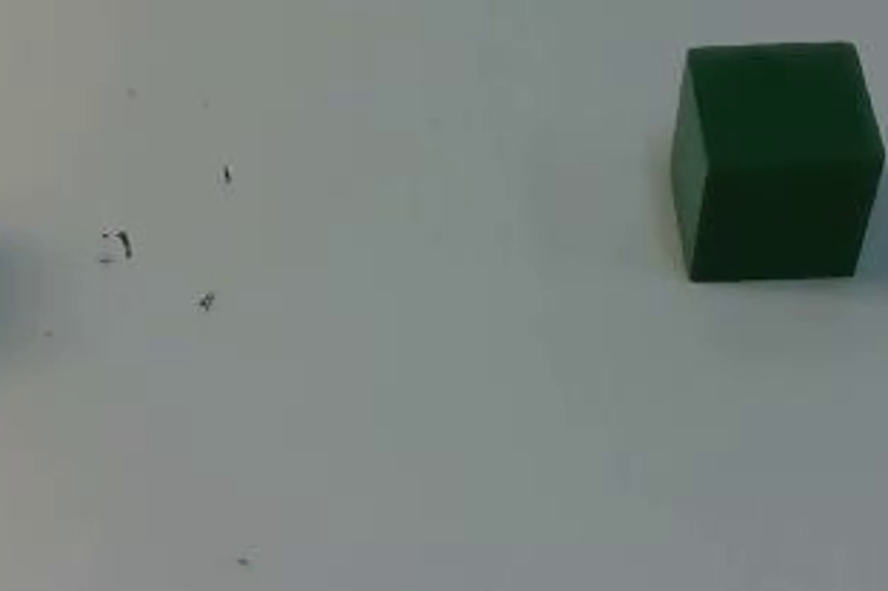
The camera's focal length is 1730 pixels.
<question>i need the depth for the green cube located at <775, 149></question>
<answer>about 48.4 cm</answer>
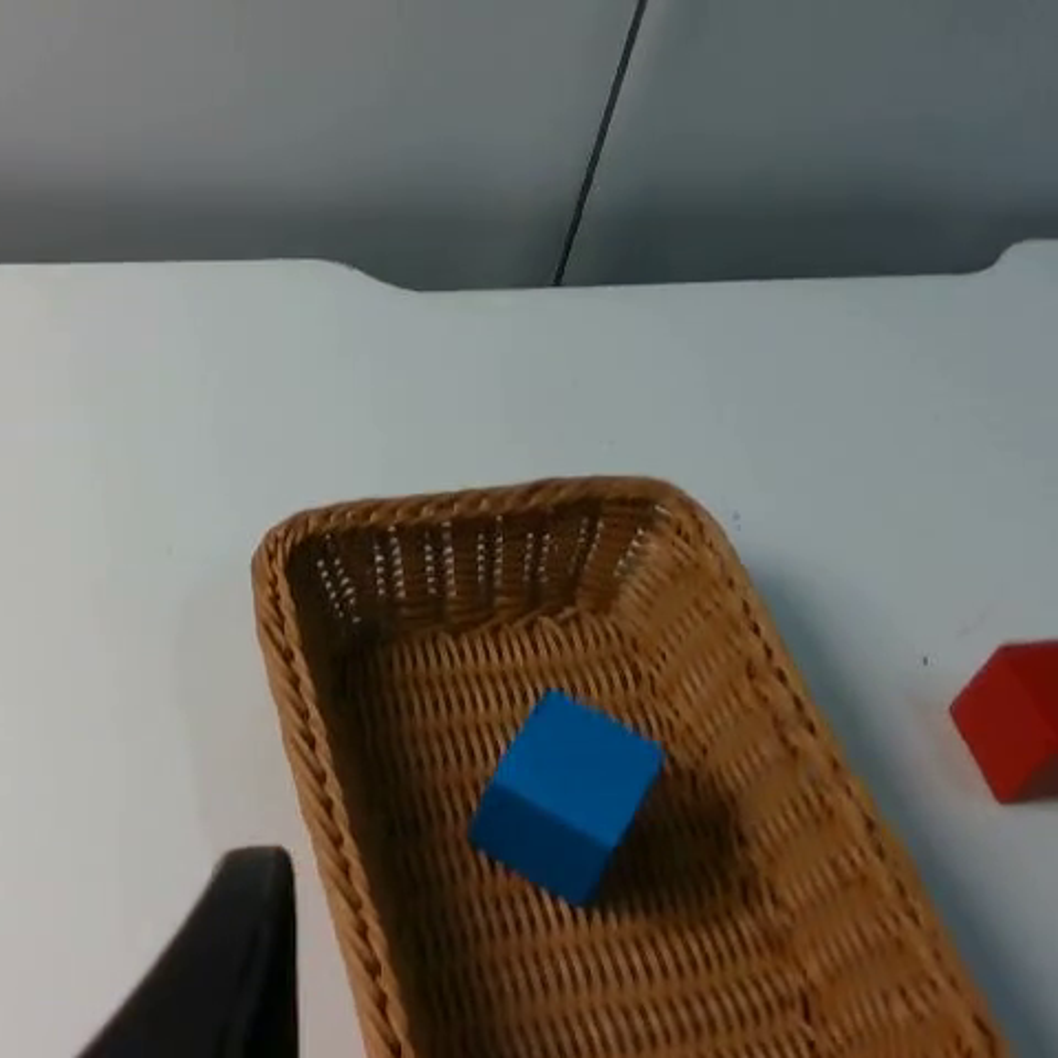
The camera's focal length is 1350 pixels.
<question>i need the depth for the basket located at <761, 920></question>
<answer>about 51.8 cm</answer>
